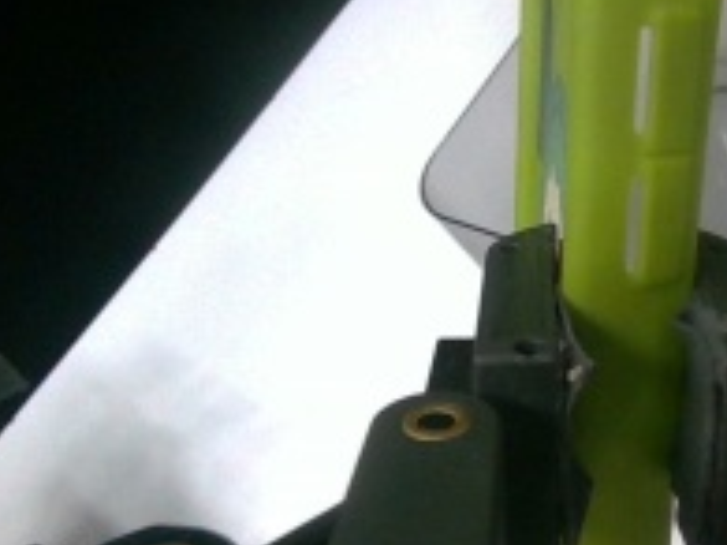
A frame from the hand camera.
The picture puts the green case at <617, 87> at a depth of 76 millimetres.
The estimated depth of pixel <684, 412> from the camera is 83 millimetres.
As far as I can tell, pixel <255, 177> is 527 millimetres from the camera.
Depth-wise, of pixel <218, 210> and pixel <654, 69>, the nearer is pixel <654, 69>.
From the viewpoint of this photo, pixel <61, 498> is 462 millimetres away.
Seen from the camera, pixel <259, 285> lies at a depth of 466 millimetres.
